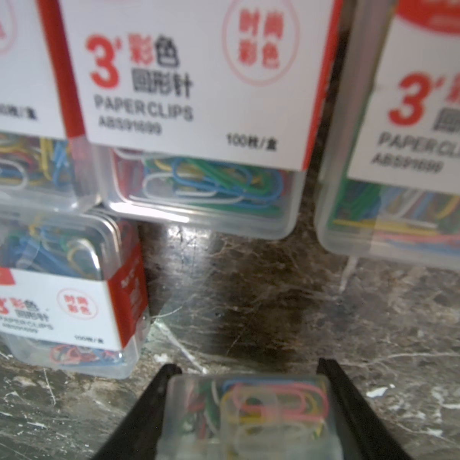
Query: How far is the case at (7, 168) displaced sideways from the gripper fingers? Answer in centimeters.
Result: Left by 6.5 cm
